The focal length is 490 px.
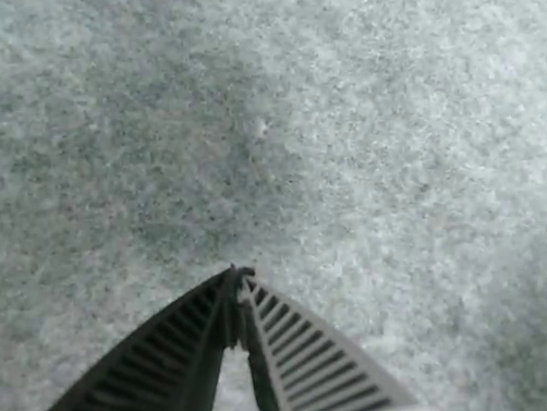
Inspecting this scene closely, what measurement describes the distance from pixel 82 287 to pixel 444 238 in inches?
4.63

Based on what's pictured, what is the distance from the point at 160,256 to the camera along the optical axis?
14.7 cm

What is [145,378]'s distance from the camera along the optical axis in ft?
0.30

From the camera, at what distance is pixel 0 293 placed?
136 millimetres

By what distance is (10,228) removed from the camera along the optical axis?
0.14 meters

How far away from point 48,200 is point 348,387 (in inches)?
4.08

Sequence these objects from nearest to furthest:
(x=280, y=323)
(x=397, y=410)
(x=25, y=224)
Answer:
(x=397, y=410), (x=280, y=323), (x=25, y=224)

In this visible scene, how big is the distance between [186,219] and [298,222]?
36 millimetres

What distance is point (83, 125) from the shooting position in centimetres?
15.0

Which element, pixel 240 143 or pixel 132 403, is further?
pixel 240 143

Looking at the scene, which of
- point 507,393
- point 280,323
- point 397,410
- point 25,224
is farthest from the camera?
point 507,393

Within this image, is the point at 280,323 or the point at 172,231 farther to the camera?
the point at 172,231

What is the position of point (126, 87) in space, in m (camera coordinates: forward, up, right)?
(0.156, 0.037, -0.047)

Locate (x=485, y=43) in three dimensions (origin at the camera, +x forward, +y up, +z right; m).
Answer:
(0.190, 0.061, 0.080)

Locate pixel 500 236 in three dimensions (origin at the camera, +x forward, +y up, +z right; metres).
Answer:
(0.174, -0.011, 0.079)

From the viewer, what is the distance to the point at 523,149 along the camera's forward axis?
0.18 m

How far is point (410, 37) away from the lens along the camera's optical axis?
183mm

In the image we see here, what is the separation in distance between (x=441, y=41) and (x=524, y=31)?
0.04 meters

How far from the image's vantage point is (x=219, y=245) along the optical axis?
152mm

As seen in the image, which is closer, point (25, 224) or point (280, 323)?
point (280, 323)

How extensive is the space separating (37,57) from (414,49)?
129 millimetres

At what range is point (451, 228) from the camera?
171 mm

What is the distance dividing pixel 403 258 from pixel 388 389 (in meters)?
0.08
